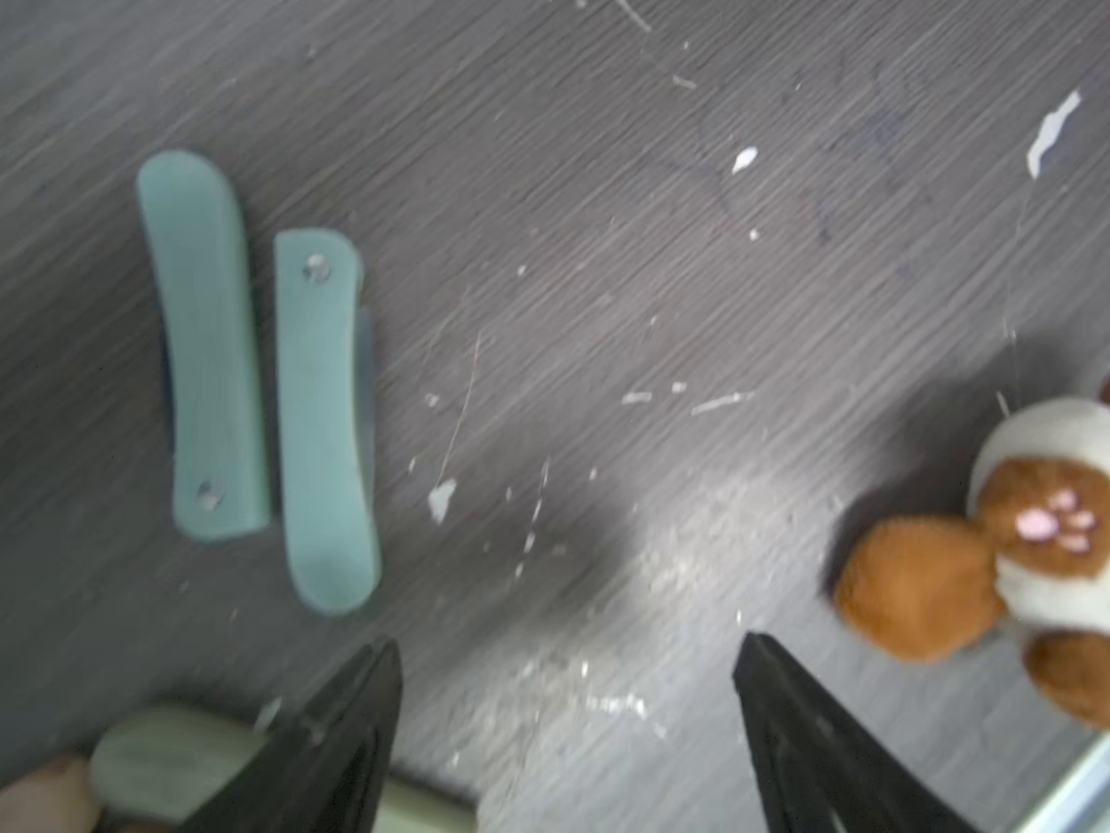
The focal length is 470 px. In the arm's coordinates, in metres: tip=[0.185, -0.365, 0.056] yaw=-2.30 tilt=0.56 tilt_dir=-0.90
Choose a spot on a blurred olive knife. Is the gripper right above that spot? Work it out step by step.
Blurred olive knife: pixel (171, 756)
Going straight down, the gripper lands at: (546, 597)
Offset right in the picture ~ -0.095 m
Offset up in the picture ~ -0.031 m
Picture right, in the arm's axes = (cos(yaw), sin(yaw)) = (cos(-2.30), sin(-2.30)) = (-0.666, -0.746)
Picture up, in the arm's axes = (-sin(yaw), cos(yaw)) = (0.746, -0.666)
Move = offset right * picture right + offset up * picture up = -0.095 * (-0.666, -0.746) + (-0.031) * (0.746, -0.666) = (0.040, 0.092) m
Goal = tip + move = (0.185, -0.365) + (0.040, 0.092) = (0.225, -0.273) m
Distance to move = sqrt(0.040**2 + 0.092**2) = 0.100 m
Lined up (within 0.02 m)? 0.100 >= 0.02, so no
